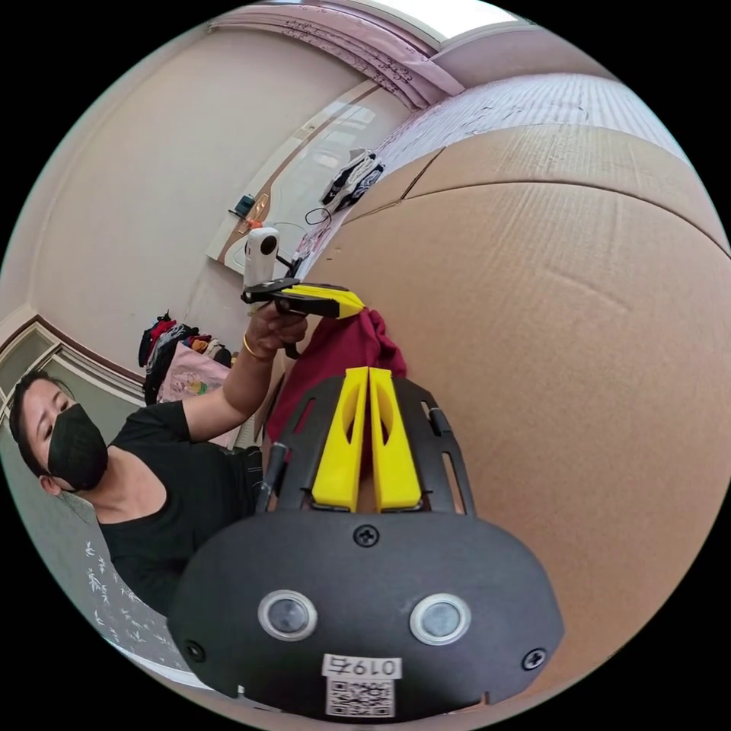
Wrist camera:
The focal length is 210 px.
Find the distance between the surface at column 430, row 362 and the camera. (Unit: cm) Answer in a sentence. From the lens, the surface at column 430, row 362 is about 26.1 centimeters away.
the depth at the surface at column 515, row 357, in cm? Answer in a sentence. The camera depth at the surface at column 515, row 357 is 17.9 centimeters.
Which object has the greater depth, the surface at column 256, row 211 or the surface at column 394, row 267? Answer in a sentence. Looking at the surface at column 256, row 211 and the surface at column 394, row 267, the one further back is the surface at column 256, row 211.
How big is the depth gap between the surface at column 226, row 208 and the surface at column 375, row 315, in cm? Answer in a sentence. Seen from the camera, the surface at column 226, row 208 lies further off than the surface at column 375, row 315 by about 101.5 centimeters.
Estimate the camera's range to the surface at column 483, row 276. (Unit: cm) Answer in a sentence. The camera sees the surface at column 483, row 276 at a depth of 24.0 centimeters.
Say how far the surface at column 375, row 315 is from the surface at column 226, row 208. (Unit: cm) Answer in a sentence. The direct distance between the surface at column 375, row 315 and the surface at column 226, row 208 works out to 214.6 centimeters.
